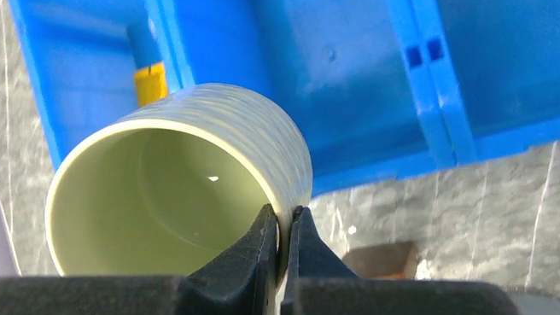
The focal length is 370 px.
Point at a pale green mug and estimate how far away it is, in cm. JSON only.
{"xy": [167, 181], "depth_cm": 18.7}
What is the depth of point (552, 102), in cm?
26.0
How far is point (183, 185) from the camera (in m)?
0.191
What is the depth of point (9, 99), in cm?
50.6
